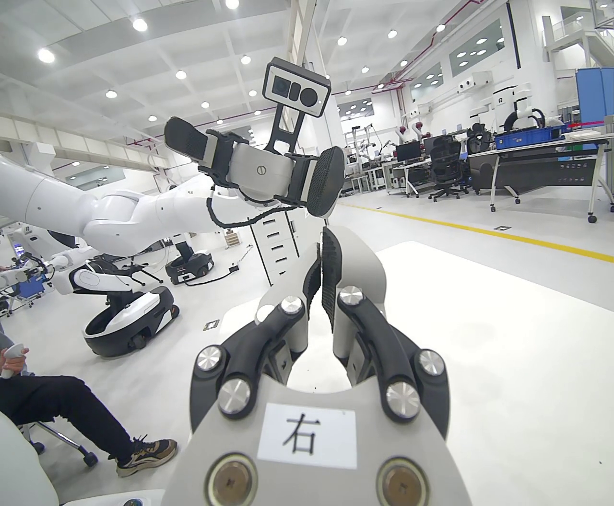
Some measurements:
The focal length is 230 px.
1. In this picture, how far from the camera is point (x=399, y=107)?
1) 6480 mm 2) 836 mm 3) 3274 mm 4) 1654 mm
1
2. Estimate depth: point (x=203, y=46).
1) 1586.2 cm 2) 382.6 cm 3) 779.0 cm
2
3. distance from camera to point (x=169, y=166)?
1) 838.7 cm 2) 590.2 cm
2
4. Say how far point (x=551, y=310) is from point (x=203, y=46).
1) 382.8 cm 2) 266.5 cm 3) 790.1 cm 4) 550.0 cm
4
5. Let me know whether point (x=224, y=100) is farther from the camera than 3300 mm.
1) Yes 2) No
1
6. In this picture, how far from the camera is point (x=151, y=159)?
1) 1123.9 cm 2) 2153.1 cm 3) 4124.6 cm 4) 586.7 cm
4
